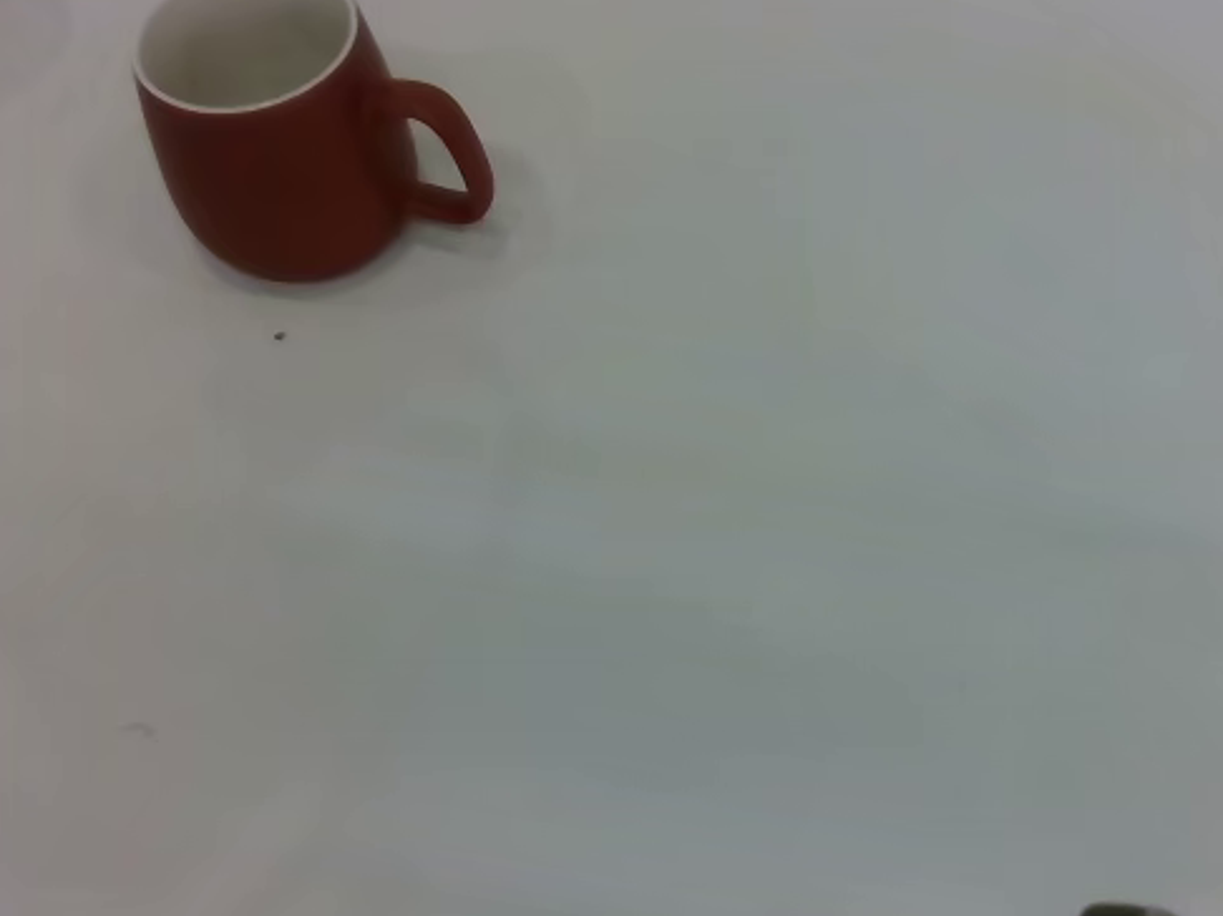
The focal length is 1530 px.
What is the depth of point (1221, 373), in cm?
56.5
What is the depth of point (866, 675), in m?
0.509
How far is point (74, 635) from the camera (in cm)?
52.5
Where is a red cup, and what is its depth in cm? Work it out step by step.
Pixel: (273, 101)
Opposite edges: (162, 167), (392, 78)
Size in pixels = sqrt((392 - 162)**2 + (167 - 78)**2) = 247 px
True size ~ 8.9 cm
Distance from the camera = focal length * true size / size in pixels = 1530 * 8.9 / 247 = 55.1 cm
